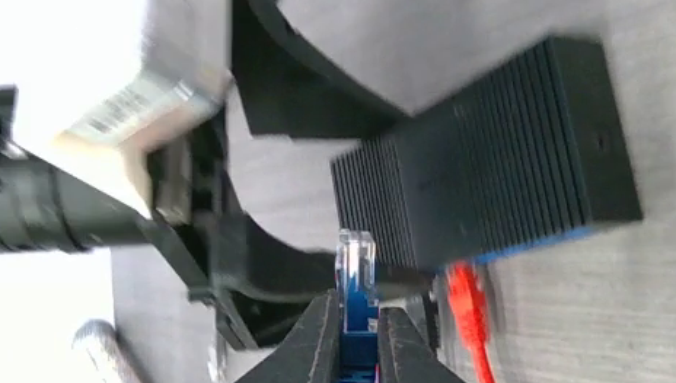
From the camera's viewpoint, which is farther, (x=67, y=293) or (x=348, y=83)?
(x=67, y=293)

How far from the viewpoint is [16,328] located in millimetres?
758

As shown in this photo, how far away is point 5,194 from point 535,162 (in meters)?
0.178

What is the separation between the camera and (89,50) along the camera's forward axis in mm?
140

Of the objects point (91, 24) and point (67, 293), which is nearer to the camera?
point (91, 24)

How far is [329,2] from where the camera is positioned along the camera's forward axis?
36.5 cm

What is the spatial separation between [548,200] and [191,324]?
0.417 meters

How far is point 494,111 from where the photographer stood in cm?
22.7

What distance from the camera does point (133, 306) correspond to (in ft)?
2.329

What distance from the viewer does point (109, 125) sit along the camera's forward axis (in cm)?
16.1

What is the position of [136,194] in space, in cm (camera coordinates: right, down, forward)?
(-5.8, 0.1, 18.7)

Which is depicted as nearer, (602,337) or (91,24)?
(91,24)

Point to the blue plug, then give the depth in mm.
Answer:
[356,277], 146 mm

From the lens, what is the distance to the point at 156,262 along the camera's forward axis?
632mm

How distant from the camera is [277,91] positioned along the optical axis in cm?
26.5

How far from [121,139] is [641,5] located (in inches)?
6.62

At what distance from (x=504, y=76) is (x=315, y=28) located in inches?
7.04

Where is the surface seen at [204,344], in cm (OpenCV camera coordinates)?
(-11.3, 13.1, 53.5)
